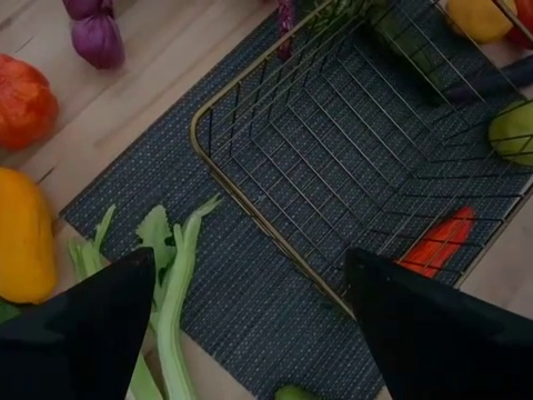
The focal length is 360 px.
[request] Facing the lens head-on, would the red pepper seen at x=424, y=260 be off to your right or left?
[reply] Left.
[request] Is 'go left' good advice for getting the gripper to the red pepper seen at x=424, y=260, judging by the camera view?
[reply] No.
